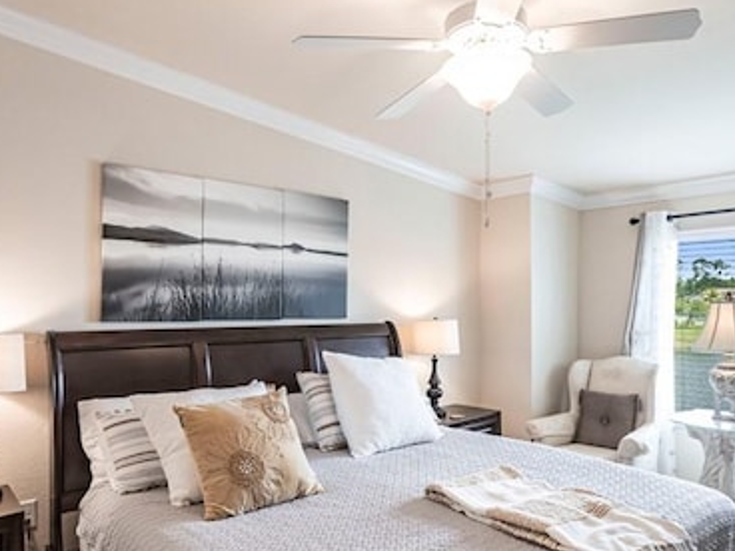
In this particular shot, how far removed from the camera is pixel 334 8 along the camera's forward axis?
2.22 m

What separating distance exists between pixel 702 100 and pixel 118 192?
2903 mm

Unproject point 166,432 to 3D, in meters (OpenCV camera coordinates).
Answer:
(-0.75, 0.60, 2.16)

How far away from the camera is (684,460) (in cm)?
425

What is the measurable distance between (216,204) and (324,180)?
78cm

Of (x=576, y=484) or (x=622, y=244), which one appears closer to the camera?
(x=576, y=484)

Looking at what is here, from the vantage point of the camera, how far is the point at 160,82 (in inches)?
113

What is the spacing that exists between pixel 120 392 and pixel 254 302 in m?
0.86

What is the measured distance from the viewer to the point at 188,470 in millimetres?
2006

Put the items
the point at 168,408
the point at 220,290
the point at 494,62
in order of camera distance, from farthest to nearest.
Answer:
1. the point at 220,290
2. the point at 168,408
3. the point at 494,62

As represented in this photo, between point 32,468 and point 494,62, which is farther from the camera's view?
point 32,468

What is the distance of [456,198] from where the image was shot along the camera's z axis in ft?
14.9

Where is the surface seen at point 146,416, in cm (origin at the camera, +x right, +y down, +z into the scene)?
(-86, 56, 226)

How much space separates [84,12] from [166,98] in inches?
22.4

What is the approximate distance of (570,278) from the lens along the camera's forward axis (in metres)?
4.85

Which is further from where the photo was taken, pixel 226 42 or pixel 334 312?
pixel 334 312

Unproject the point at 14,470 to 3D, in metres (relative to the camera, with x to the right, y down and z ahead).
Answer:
(-1.45, 0.81, 2.40)

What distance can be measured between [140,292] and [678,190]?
13.0ft

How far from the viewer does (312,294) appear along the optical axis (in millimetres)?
3457

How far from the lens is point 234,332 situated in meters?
2.98

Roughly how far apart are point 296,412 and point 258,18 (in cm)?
178

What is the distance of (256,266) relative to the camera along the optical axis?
3203 millimetres

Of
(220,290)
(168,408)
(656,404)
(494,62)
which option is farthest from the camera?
(656,404)
